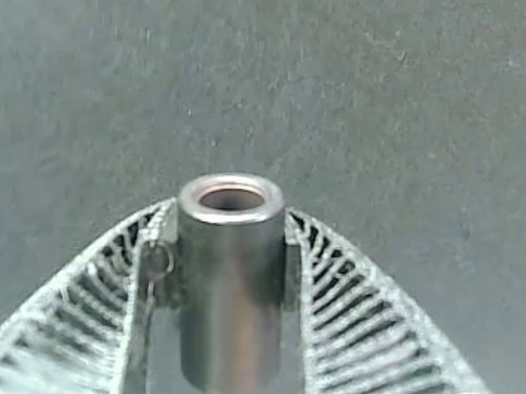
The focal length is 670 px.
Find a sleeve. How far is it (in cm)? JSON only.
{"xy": [231, 308], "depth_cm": 11.9}
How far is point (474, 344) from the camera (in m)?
0.245
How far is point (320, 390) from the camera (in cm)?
8.7
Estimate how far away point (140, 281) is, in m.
0.109
